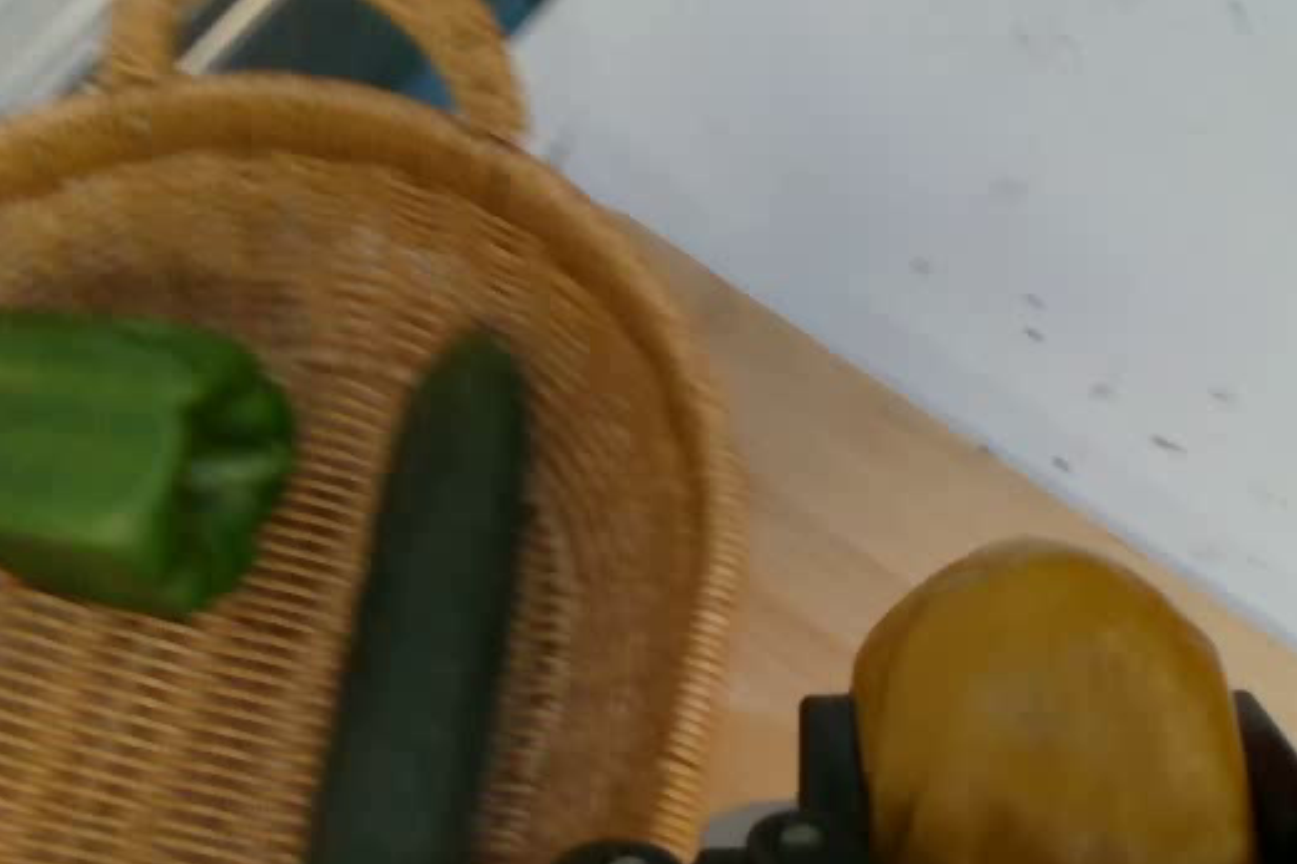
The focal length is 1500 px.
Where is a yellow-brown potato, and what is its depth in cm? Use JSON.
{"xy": [1064, 773], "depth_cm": 14.8}
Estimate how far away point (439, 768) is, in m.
0.34
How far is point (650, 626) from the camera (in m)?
0.37
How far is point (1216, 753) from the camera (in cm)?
15.2
